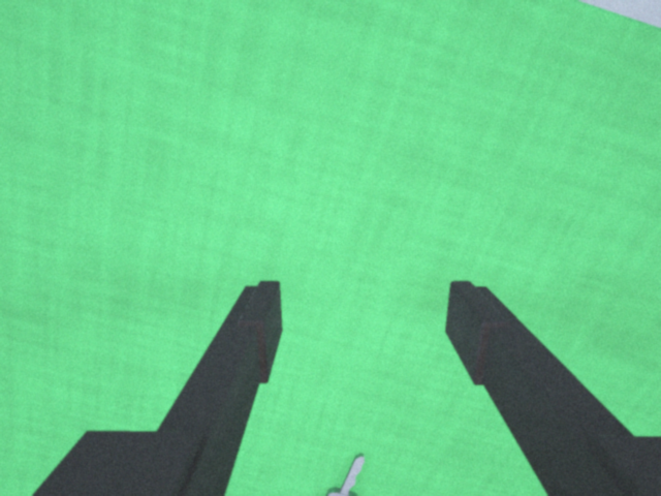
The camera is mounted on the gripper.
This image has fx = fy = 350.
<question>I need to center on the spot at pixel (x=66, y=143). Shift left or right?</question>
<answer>left</answer>
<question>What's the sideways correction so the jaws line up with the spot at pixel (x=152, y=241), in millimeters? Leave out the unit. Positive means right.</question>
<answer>-101</answer>
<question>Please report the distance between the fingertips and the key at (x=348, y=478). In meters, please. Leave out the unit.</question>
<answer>0.145</answer>
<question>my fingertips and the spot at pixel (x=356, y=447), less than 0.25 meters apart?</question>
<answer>yes</answer>
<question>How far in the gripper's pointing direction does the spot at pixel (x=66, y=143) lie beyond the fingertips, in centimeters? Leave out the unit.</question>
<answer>4.4</answer>
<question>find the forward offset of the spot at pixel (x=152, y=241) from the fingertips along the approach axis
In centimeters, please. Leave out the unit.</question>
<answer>4.5</answer>
